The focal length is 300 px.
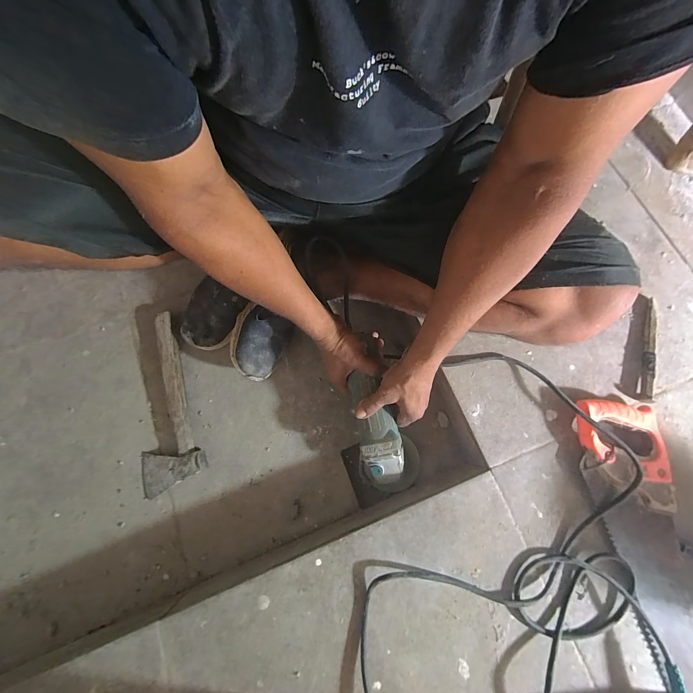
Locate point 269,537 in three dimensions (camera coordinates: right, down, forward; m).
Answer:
(-0.129, 0.320, 0.510)

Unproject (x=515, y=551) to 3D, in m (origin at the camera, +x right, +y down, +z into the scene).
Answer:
(0.241, 0.292, 0.433)

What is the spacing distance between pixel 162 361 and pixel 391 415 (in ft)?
1.400

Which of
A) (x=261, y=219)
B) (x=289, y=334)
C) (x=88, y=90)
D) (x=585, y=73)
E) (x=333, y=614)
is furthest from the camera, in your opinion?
(x=289, y=334)

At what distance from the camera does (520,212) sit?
289 millimetres

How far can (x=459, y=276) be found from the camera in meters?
0.349

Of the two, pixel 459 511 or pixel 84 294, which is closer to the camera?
pixel 459 511

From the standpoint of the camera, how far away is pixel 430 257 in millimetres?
426

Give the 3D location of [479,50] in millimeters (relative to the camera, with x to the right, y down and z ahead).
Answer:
(76, -171, 176)

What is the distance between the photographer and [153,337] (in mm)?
590

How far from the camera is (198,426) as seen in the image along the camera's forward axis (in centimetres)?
54.9

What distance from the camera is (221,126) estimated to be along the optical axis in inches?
10.69

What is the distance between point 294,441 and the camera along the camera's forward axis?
552mm

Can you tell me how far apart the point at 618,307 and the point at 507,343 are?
172 mm

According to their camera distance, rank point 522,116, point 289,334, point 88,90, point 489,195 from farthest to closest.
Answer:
point 289,334, point 489,195, point 522,116, point 88,90

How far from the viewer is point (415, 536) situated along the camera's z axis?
435 mm

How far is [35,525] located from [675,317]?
3.726ft

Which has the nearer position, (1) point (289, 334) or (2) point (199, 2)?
(2) point (199, 2)

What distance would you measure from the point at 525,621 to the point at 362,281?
52.3cm

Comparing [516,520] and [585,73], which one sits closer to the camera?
[585,73]

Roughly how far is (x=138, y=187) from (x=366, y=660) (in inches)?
22.96

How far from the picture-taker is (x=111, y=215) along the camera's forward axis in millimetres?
304

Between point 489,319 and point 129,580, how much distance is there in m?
0.685
